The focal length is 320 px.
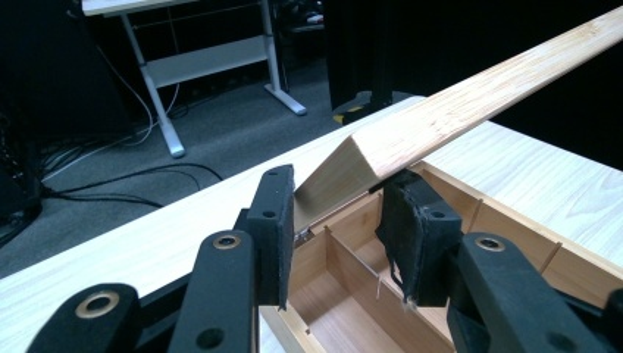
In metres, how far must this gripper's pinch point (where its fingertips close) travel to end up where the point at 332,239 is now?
0.20

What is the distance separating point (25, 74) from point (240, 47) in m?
1.12

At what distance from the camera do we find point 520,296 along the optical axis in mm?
55

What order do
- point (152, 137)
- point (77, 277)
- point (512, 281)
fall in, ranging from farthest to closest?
point (152, 137) > point (77, 277) > point (512, 281)

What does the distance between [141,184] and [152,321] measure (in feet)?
5.73

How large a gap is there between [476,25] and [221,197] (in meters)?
1.10

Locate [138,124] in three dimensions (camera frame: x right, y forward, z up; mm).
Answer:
(-1140, 2094, 346)

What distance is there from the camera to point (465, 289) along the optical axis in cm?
6.9

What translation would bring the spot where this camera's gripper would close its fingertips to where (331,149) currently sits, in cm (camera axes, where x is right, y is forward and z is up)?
(2.3, 42.4, 5.4)

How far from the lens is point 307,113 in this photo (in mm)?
2088

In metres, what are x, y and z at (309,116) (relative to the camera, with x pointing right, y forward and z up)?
(-0.015, 2.051, 0.384)

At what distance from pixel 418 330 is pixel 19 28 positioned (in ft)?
6.45

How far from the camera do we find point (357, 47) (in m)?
1.72

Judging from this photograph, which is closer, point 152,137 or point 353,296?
point 353,296

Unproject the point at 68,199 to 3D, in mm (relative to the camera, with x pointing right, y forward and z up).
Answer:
(-1182, 1536, -109)

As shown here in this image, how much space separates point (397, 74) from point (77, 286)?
1619 mm

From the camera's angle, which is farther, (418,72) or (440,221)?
(418,72)

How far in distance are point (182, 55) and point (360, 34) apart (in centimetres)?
104.8

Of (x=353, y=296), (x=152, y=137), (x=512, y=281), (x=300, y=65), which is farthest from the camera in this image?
(x=300, y=65)

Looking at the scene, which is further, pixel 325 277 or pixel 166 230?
pixel 166 230

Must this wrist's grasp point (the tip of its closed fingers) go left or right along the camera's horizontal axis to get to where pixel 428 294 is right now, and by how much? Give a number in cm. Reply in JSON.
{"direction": "right", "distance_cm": 2.0}

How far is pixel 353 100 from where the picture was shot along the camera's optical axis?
203.8 cm

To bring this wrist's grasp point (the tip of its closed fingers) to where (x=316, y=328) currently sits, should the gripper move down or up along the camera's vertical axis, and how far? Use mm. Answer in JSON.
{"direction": "down", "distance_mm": 135}

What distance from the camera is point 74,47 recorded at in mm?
1481

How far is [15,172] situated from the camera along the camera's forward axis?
1.45 meters

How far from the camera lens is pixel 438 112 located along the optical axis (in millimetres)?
85

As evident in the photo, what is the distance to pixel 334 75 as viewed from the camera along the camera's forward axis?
193.2cm
